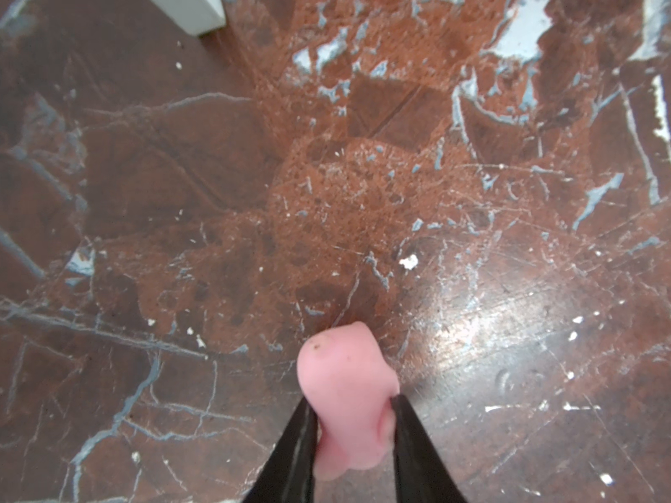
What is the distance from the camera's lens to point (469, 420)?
107mm

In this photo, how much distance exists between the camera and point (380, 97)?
0.306 ft

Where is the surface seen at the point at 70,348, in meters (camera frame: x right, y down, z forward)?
(-0.106, 0.037, 0.121)

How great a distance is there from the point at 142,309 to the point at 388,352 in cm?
9.6

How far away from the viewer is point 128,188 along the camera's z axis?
0.108m

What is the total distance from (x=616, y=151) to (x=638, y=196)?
0.016 m

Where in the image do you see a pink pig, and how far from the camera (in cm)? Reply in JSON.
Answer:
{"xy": [347, 382], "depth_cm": 8.1}

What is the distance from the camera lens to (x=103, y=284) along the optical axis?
4.54 inches

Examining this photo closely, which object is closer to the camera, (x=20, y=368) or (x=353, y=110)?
(x=353, y=110)

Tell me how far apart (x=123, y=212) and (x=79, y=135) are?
28mm

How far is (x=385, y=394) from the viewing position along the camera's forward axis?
86 millimetres

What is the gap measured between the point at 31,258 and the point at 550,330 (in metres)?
0.198

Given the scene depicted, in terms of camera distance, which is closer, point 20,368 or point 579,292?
point 579,292

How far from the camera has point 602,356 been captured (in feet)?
0.321

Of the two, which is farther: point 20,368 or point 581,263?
point 20,368

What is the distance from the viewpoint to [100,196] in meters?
0.110

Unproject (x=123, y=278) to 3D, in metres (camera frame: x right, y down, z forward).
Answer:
(-0.080, 0.010, 0.114)

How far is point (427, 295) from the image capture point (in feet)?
0.334
